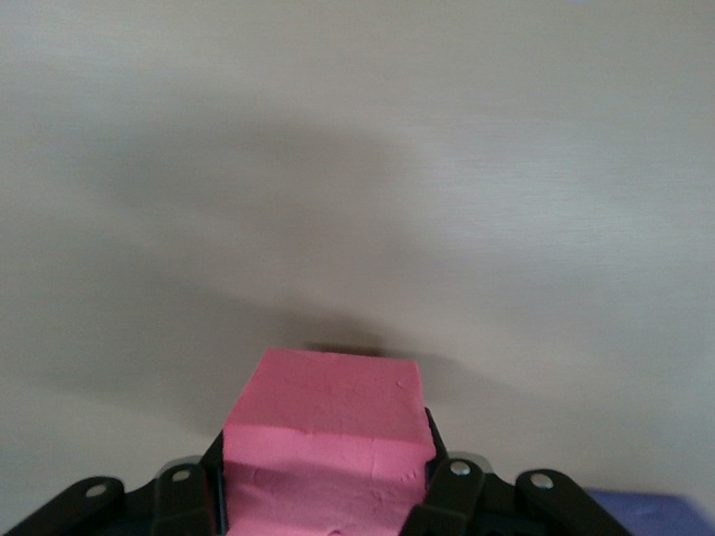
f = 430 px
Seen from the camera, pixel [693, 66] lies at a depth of 16.8 cm.
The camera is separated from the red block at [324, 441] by 11.4 cm.
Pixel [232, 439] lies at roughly 11.6 cm from the camera.
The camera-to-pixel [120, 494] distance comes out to 10.6 cm.
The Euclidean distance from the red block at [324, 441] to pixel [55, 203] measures 15.7 cm.
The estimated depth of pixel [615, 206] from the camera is 17.9 cm.
